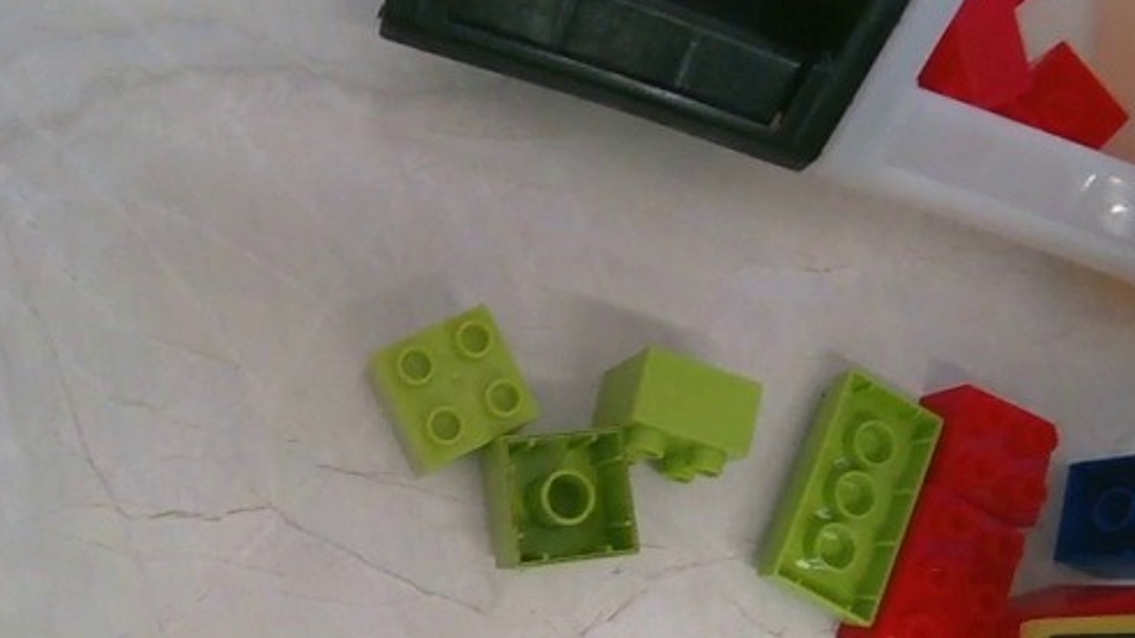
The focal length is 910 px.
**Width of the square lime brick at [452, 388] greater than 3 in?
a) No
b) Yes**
a)

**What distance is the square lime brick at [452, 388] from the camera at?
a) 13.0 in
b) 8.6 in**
b)

